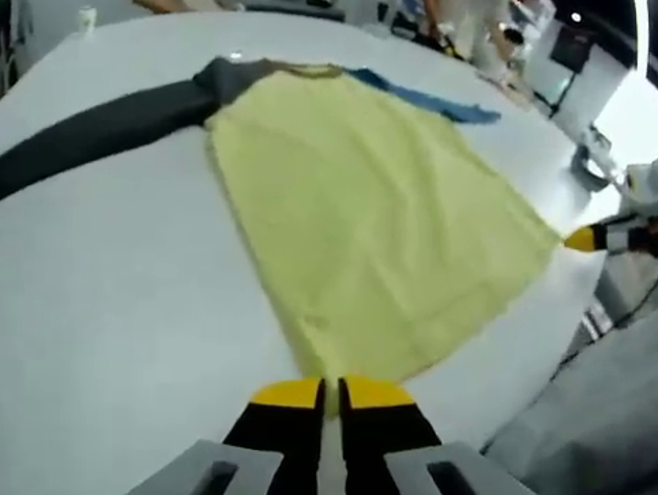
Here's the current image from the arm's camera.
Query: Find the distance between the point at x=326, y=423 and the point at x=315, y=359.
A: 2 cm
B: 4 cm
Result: B: 4 cm
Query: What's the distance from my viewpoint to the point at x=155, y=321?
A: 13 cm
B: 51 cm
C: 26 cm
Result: A: 13 cm
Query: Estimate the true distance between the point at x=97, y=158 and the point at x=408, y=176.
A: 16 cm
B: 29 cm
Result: B: 29 cm
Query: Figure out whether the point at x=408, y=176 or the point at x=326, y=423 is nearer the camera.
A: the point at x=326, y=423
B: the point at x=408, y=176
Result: A: the point at x=326, y=423
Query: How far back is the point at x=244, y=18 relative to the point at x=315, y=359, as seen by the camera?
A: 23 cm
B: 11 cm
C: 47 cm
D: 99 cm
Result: C: 47 cm
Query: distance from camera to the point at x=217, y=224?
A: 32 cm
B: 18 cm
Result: B: 18 cm
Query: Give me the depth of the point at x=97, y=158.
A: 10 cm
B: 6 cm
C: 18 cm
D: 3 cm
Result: C: 18 cm
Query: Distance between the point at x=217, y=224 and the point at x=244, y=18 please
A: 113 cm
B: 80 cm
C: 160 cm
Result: B: 80 cm
